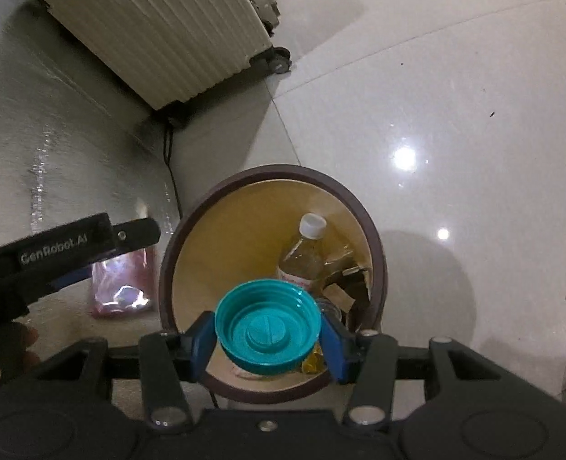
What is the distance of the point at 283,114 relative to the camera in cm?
73.5

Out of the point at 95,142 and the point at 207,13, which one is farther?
the point at 207,13

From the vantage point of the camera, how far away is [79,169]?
17.86 inches

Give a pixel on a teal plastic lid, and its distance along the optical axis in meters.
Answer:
[267, 326], 0.135 meters

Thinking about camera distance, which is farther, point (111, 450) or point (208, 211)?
point (208, 211)

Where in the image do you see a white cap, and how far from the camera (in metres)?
[312, 226], 0.418 metres

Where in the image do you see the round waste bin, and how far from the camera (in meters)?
(376, 238), 0.300 meters

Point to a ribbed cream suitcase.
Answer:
[158, 11]

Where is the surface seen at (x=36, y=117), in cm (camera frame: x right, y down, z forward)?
(-36.9, -17.3, 39.0)

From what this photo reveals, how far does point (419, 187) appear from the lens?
0.566 m

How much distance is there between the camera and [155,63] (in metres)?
0.663

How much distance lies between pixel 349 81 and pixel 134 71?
1.608ft

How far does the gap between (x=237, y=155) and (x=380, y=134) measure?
12.40 inches

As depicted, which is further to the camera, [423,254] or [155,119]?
[155,119]

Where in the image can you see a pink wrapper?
(122,283)

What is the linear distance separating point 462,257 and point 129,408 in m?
0.544

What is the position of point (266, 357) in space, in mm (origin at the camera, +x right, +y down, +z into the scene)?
(-6, 50, 127)

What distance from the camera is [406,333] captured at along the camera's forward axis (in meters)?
0.495

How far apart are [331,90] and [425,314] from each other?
509 millimetres

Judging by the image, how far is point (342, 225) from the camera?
39.9cm

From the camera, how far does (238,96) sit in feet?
2.647

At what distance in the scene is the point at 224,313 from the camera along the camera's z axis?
0.451ft
